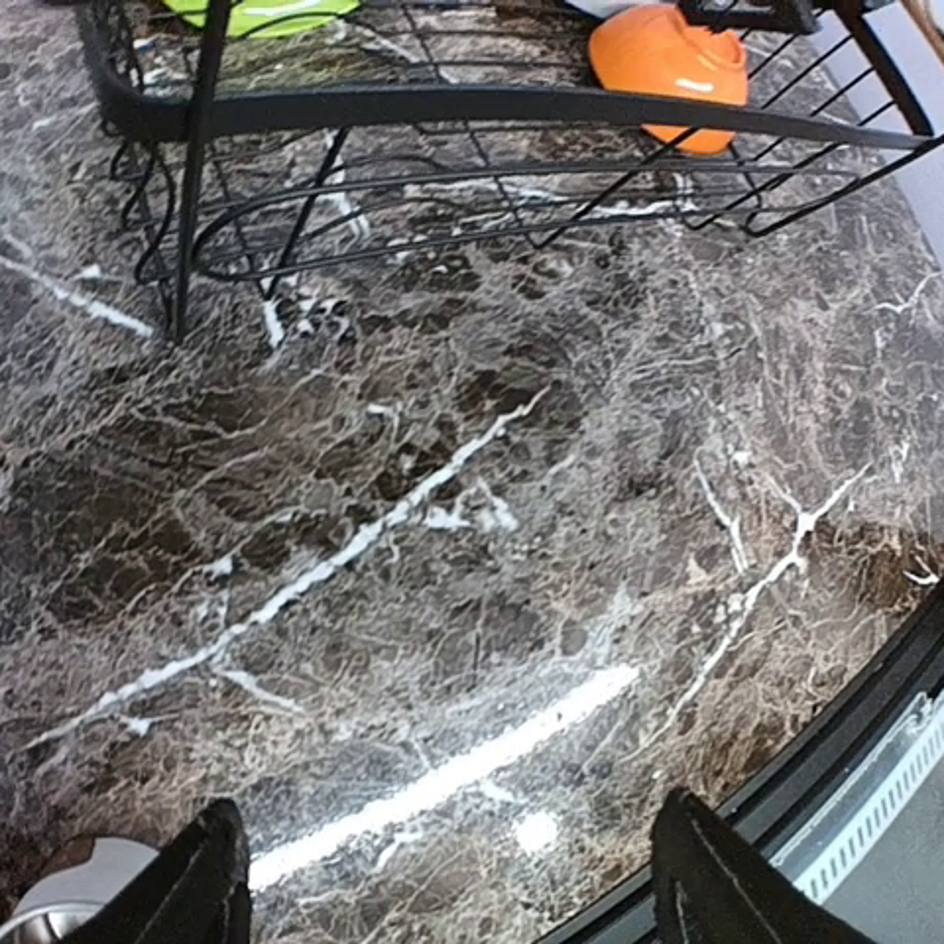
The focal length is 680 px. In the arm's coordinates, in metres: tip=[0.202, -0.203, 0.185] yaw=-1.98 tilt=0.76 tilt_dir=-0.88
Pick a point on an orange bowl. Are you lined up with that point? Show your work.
Orange bowl: at (644, 50)
Spot straight below the gripper: (276, 714)
Error right in the image ≈ 0.178 m
Error up in the image ≈ 0.358 m
Image right, in the arm's axes = (cos(yaw), sin(yaw)) = (cos(-1.98), sin(-1.98)) = (-0.398, -0.917)
Image up, in the arm's axes = (-sin(yaw), cos(yaw)) = (0.917, -0.398)
Move = error right × image right + error up × image up = 0.178 × (-0.398, -0.917) + 0.358 × (0.917, -0.398) = (0.257, -0.306) m
New position = tip + move = (0.202, -0.203) + (0.257, -0.306) = (0.459, -0.509) m
Length of the move = √(0.257² + (-0.306)²) = 0.400 m
Lined up (within 0.02 m)? 0.400 ≥ 0.02, so no
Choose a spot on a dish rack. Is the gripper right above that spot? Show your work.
Dish rack: at (386, 168)
Spot straight below the gripper: (276, 714)
Error right in the image ≈ 0.041 m
Error up in the image ≈ 0.260 m
Image right, in the arm's axes = (cos(yaw), sin(yaw)) = (cos(-1.98), sin(-1.98)) = (-0.398, -0.917)
Image up, in the arm's axes = (-sin(yaw), cos(yaw)) = (0.917, -0.398)
Move = error right × image right + error up × image up = 0.041 × (-0.398, -0.917) + 0.260 × (0.917, -0.398) = (0.222, -0.141) m
New position = tip + move = (0.202, -0.203) + (0.222, -0.141) = (0.424, -0.344) m
Length of the move = √(0.222² + (-0.141)²) = 0.263 m
Lined up (within 0.02 m)? 0.263 ≥ 0.02, so no
